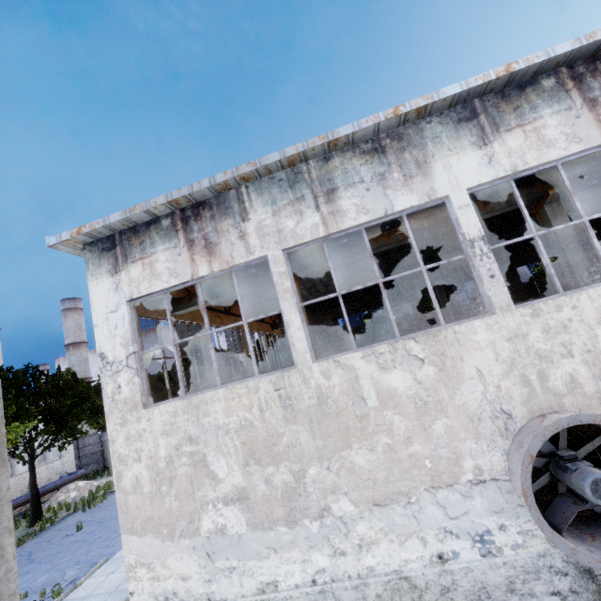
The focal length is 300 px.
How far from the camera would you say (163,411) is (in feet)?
22.4

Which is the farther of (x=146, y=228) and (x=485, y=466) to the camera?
(x=146, y=228)

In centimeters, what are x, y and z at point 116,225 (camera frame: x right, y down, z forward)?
(-459, -187, 752)

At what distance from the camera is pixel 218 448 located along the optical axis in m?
6.46

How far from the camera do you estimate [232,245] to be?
279 inches

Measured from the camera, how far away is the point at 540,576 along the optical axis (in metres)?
5.11

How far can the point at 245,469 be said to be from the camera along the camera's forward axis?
6.29 m

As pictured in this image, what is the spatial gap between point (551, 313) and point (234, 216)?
687 centimetres

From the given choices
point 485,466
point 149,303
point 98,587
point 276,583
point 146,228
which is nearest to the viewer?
point 485,466

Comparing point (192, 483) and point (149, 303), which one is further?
point (149, 303)

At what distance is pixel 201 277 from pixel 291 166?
3393 millimetres

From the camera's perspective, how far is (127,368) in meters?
7.14

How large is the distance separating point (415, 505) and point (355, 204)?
6131mm

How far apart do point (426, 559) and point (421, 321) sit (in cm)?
2689

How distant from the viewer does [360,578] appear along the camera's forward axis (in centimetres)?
560

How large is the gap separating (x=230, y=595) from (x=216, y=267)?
6.78 metres

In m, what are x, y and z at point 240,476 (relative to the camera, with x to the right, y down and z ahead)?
(-1.25, 3.68, 6.28)

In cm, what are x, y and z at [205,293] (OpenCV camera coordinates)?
(-325, -24, 1023)

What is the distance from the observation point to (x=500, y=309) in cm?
582

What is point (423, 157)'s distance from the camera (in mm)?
6539

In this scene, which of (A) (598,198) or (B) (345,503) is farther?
(A) (598,198)

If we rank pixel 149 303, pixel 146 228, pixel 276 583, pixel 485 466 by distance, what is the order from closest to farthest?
1. pixel 485 466
2. pixel 276 583
3. pixel 146 228
4. pixel 149 303

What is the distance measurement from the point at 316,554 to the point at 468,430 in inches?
148
